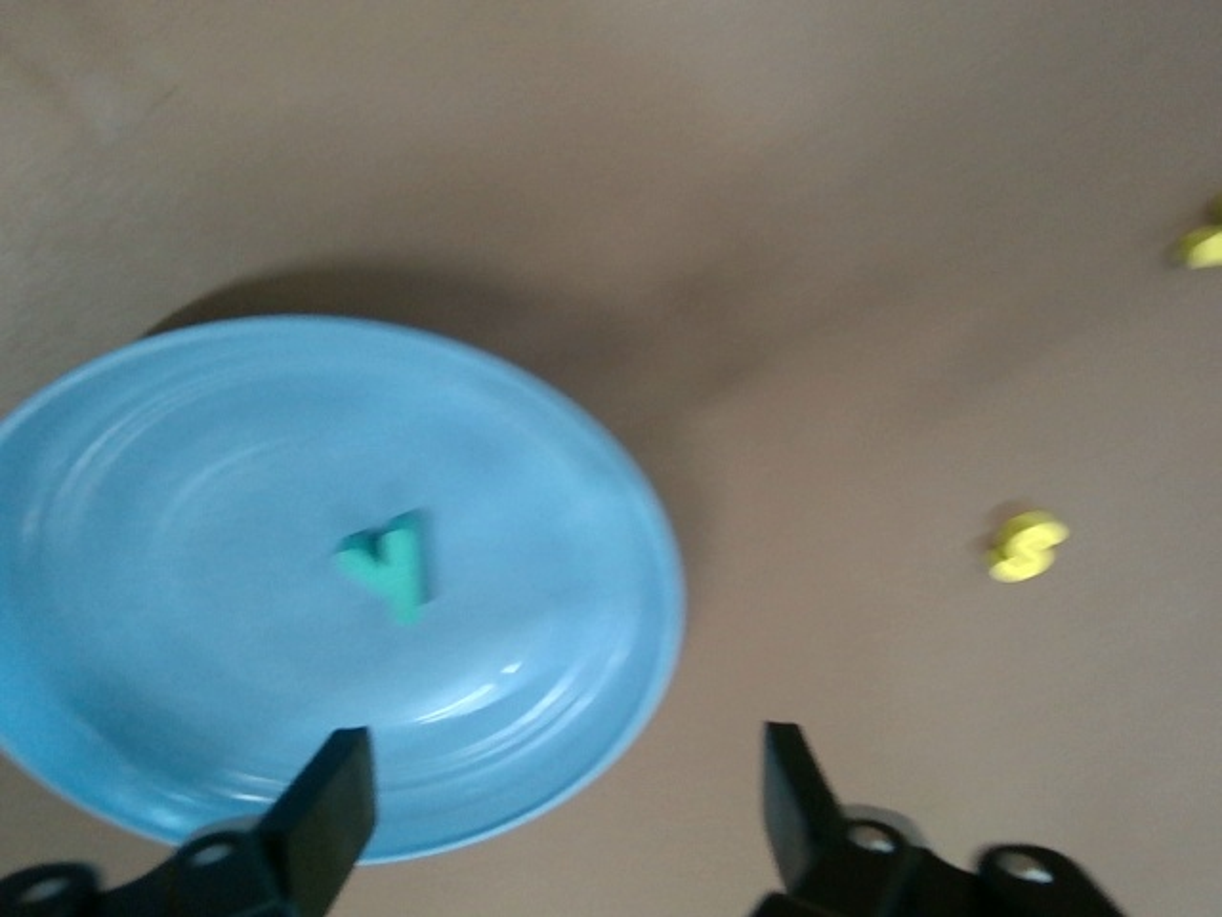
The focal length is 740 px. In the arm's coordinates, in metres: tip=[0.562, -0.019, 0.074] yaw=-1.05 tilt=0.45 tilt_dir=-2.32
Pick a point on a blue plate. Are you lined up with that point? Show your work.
Blue plate: at (611, 574)
Spot straight below the gripper: (546, 550)
Gap right in the image ≈ 0.019 m
Gap up in the image ≈ -0.009 m
Image right, in the arm's axes = (cos(yaw), sin(yaw)) = (cos(-1.05), sin(-1.05)) = (0.498, -0.867)
Image up, in the arm's axes = (-sin(yaw), cos(yaw)) = (0.867, 0.498)
Move = gap right × image right + gap up × image up = 0.019 × (0.498, -0.867) + (-0.009) × (0.867, 0.498) = (0.002, -0.021) m
New position = tip + move = (0.562, -0.019) + (0.002, -0.021) = (0.564, -0.040) m
Length of the move = √(0.002² + (-0.021)²) = 0.021 m
Lined up (within 0.02 m)? 0.021 ≥ 0.02, so no
